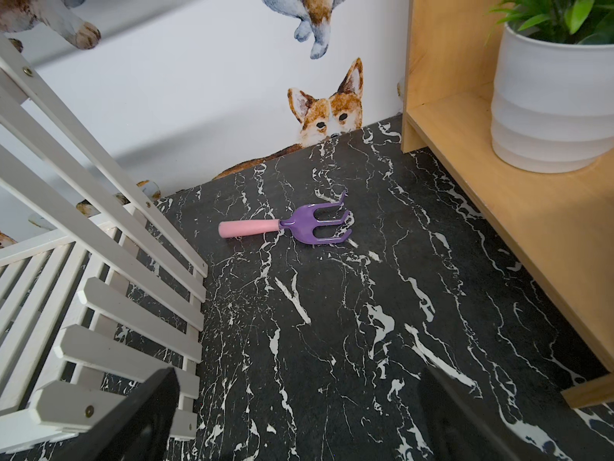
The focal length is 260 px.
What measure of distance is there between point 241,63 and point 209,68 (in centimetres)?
5.5

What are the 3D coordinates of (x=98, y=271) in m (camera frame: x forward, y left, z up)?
(0.259, 0.216, -0.039)

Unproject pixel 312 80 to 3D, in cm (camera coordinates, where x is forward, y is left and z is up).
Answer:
(47.7, -0.8, 25.7)

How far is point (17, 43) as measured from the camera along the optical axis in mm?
363

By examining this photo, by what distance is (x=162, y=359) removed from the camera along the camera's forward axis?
0.327 m

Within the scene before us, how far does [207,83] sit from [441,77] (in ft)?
1.229

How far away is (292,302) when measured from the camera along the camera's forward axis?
332mm

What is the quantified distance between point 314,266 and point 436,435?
269 millimetres

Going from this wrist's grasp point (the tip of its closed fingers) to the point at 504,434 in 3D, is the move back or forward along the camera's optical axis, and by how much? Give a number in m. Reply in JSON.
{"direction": "back", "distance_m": 0.028}

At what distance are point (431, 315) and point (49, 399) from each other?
0.321 metres

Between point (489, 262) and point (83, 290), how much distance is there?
0.397 m

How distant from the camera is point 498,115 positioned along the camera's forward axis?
26.0cm

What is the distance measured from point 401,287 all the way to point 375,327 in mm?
57

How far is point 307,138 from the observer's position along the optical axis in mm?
551

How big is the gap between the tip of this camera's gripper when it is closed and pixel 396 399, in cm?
20.3

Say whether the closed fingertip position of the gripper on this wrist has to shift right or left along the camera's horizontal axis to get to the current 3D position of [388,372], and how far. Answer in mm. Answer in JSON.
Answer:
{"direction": "right", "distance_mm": 85}

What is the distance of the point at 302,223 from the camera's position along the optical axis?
0.392 metres

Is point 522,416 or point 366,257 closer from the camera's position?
point 522,416

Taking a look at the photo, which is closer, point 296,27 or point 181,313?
point 181,313

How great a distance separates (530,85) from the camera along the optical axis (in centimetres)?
21.6

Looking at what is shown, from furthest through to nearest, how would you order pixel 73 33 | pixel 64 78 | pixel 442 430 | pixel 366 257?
pixel 64 78, pixel 73 33, pixel 366 257, pixel 442 430

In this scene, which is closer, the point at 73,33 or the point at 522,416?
the point at 522,416

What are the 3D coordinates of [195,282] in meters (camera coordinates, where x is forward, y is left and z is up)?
(0.352, 0.156, -0.068)

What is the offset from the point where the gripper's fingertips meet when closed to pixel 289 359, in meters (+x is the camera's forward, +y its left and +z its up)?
(0.196, 0.018, -0.085)

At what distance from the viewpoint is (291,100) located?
1.620 feet

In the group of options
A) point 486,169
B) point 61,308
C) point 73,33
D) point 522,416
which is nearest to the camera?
point 522,416

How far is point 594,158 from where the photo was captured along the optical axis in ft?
0.814
